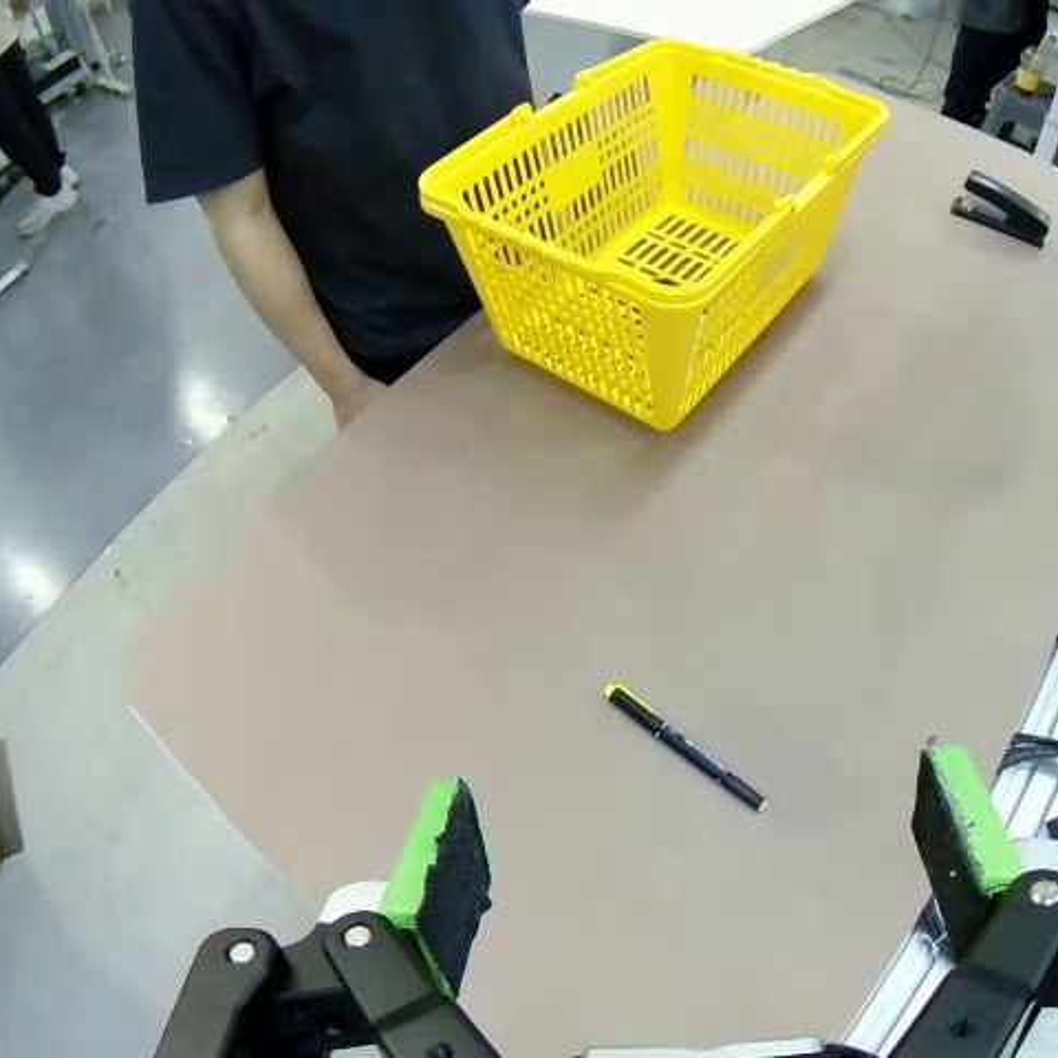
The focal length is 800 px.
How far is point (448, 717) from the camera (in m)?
0.536
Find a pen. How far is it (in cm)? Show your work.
Location: (684, 748)
Edges: (610, 688), (760, 807)
Size in pixels = √((760 - 610)² + (807 - 688)²) = 191 px
Actual size ≈ 13.0 cm
Depth = focal length × actual size / size in pixels = 800 × 13.0 / 191 = 54.5 cm
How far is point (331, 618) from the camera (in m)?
0.577
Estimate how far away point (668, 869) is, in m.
0.483
